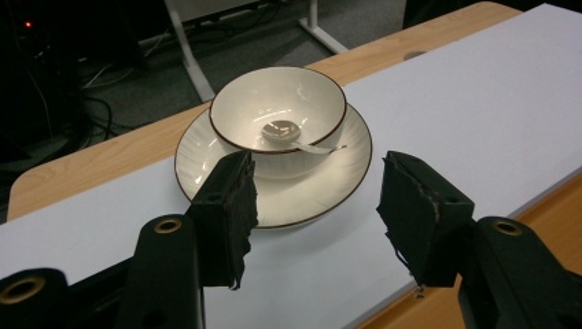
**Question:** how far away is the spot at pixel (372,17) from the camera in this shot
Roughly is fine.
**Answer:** Approx. 185 cm.

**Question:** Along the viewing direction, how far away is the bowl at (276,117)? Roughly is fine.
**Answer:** Approx. 30 cm.

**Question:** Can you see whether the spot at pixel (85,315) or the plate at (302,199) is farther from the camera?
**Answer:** The plate at (302,199).

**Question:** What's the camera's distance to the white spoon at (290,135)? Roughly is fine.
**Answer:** Approx. 28 cm.

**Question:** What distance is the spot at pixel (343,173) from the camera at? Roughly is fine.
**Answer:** Approx. 27 cm.

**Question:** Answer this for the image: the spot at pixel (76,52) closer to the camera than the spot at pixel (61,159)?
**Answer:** No.

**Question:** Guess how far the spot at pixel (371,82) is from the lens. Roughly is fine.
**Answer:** Approx. 38 cm.

